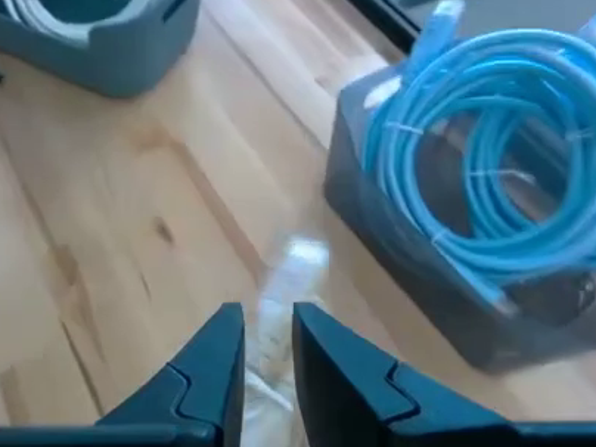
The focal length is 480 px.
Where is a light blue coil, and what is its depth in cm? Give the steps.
Location: (518, 74)
Endpoints: (534, 30), (534, 278)
Size in pixels = 278 − 30 = 248 px
Physical size ≈ 13.5 cm
Depth = focal length × physical size ÷ size in pixels = 480 × 13.5 ÷ 248 = 26.1 cm
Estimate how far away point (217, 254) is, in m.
0.323
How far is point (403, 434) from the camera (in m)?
0.057
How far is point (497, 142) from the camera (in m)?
0.312
